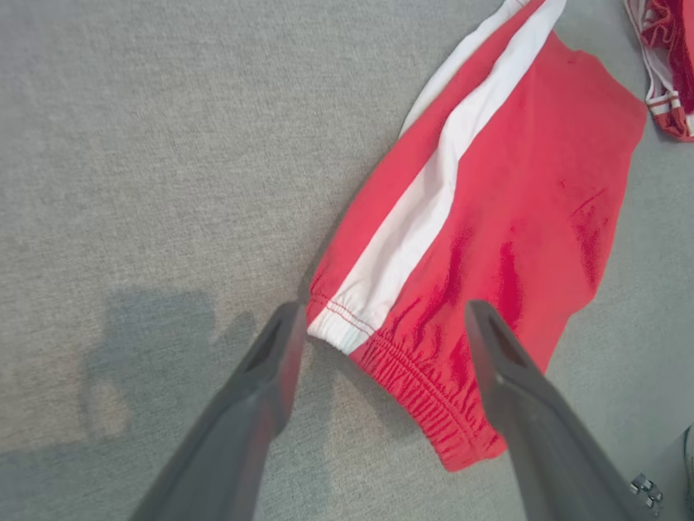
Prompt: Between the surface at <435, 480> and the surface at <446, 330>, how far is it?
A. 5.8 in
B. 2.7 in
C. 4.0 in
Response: C. 4.0 in

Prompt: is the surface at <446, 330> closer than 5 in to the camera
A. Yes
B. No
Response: B. No

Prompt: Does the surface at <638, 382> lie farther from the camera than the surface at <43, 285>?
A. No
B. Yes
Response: B. Yes

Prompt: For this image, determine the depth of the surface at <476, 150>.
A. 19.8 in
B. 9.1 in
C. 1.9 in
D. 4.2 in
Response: B. 9.1 in

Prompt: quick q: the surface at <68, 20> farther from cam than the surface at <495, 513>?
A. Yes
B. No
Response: B. No

